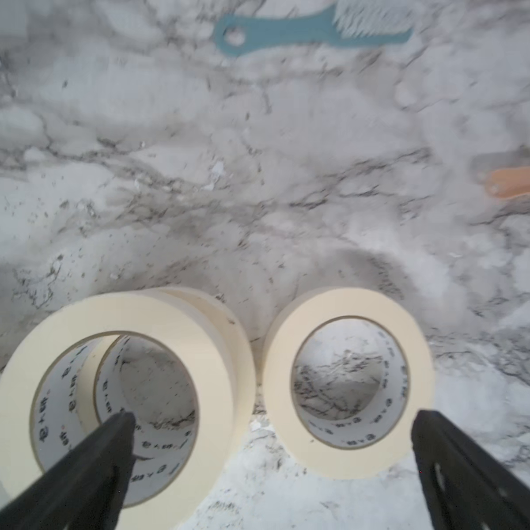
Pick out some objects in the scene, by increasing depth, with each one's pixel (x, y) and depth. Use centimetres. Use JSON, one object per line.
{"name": "masking tape roll", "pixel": [235, 336], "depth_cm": 18.5}
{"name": "masking tape roll", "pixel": [365, 444], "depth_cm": 19.0}
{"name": "blue brush", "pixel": [348, 23], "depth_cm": 24.1}

